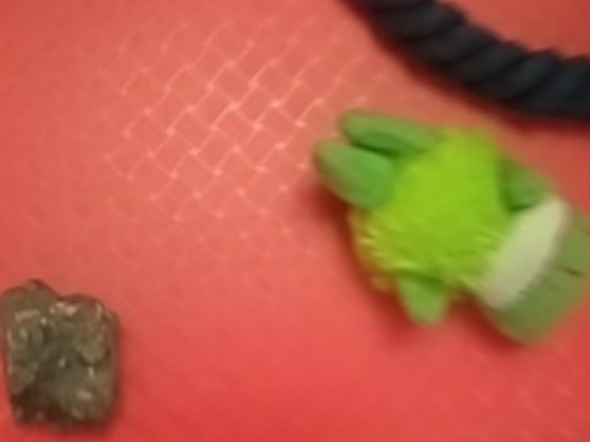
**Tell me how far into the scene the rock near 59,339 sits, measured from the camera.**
About 18.1 centimeters.

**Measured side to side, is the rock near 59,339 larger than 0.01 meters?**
Yes.

